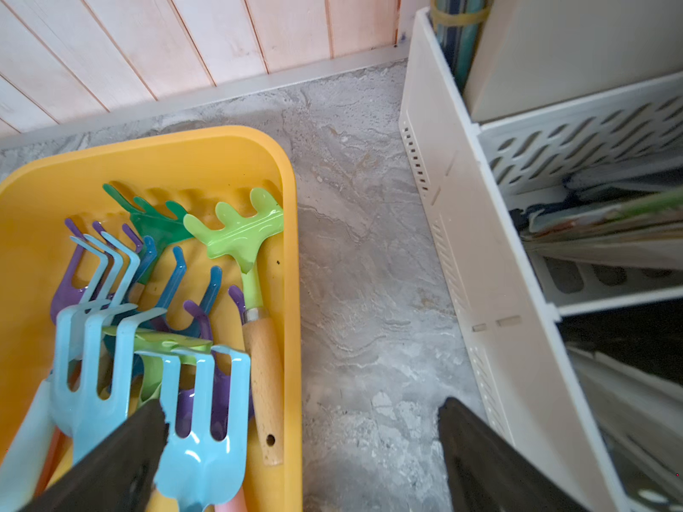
[request] Estimate how far from the lens the white file rack @ 465,266 is. No need to be exact.
[reply] 18 centimeters
[request] Estimate how far from the lens the point at 356,155 is. No need to be exact.
[reply] 25 centimeters
[request] Estimate how far from the lens the point at 490,490 is. No need to be exact.
[reply] 8 centimeters
[request] Estimate how far from the lens the point at 306,420 is. No need to be exact.
[reply] 19 centimeters
[request] Estimate how far from the lens the point at 618,38 is. No need to be exact.
[reply] 12 centimeters
[request] Estimate how far from the lens the point at 643,450 is. No need to be exact.
[reply] 13 centimeters
[request] Determine the distance from the white file rack @ 465,266 to the point at 356,155. No need to be exact.
[reply] 13 centimeters
[request] Not the pixel distance, the real one: how far is the point at 643,450 from the point at 306,420? No need to be exact.
[reply] 16 centimeters
